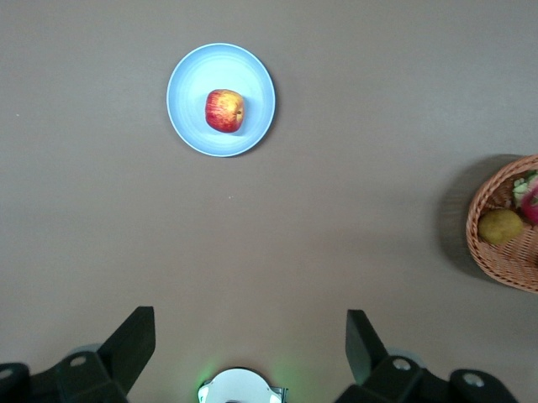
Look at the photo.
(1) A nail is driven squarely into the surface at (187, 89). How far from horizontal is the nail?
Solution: 73°
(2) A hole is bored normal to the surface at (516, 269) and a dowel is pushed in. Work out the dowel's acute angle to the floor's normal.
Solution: 40°
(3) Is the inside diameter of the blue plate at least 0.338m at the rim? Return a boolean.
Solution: false
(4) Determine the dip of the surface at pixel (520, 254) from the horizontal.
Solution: 2°
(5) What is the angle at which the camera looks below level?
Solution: 78°
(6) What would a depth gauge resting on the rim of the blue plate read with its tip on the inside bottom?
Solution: 0.015m
